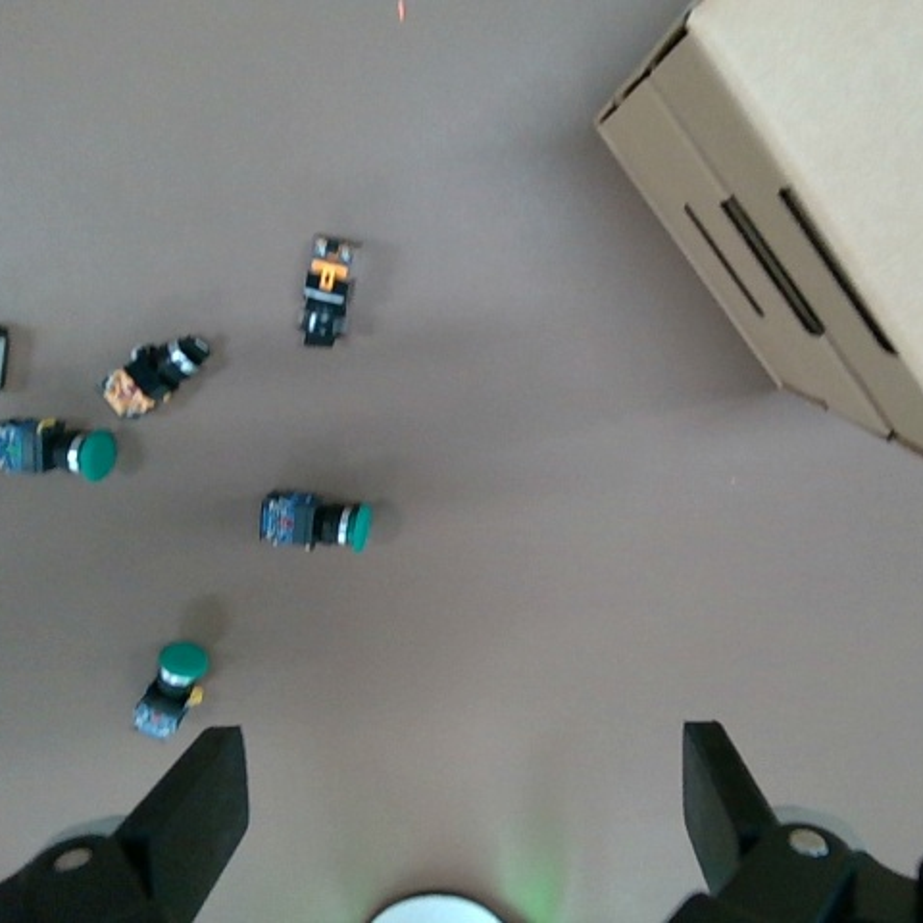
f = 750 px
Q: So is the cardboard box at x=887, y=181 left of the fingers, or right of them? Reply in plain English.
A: right
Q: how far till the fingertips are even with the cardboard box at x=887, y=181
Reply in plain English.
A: Around 14.6 centimetres forward.
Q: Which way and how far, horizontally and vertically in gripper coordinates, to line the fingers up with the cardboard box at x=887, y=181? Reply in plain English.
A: Move the gripper 16.0 centimetres right and 15.6 centimetres up.
